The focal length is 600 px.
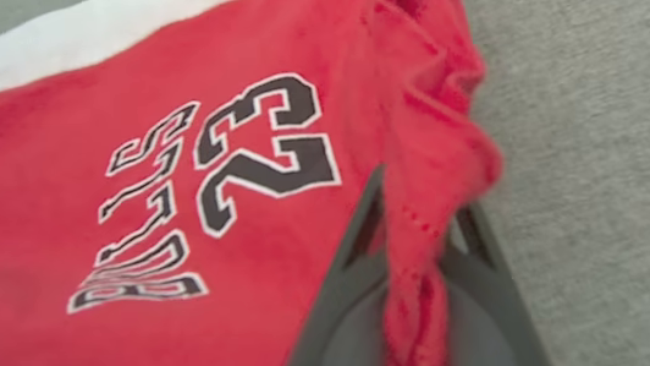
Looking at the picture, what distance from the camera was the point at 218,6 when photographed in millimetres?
171

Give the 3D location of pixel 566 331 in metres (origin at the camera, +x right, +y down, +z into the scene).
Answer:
(0.045, 0.028, 0.111)

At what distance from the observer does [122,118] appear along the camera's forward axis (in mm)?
159

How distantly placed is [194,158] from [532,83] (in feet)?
0.26

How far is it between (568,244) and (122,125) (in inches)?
4.33

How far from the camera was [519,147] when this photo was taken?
13.2 cm

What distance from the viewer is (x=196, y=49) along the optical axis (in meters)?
0.16

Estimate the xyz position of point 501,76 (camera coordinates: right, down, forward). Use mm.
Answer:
(43, -26, 143)

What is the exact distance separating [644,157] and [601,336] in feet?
0.13

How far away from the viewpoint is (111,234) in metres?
0.14

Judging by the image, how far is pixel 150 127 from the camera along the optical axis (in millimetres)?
152

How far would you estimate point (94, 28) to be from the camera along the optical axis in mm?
185

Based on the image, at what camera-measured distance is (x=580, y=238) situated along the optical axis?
118mm

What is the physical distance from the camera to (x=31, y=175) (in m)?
0.16

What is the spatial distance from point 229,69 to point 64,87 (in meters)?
0.05

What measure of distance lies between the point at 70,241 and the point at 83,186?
0.046 feet

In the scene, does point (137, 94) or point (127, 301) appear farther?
point (137, 94)

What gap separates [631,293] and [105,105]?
0.13 meters

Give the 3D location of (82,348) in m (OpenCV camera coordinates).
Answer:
(-0.046, 0.031, 0.125)
